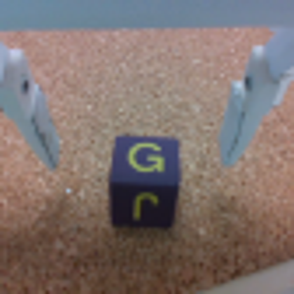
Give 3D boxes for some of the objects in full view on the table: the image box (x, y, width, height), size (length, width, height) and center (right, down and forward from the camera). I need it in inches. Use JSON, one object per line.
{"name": "dark purple cube", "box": [108, 136, 74, 92], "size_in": [1.4, 1.3, 1.4], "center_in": [-0.1, 0.8, 7.8]}

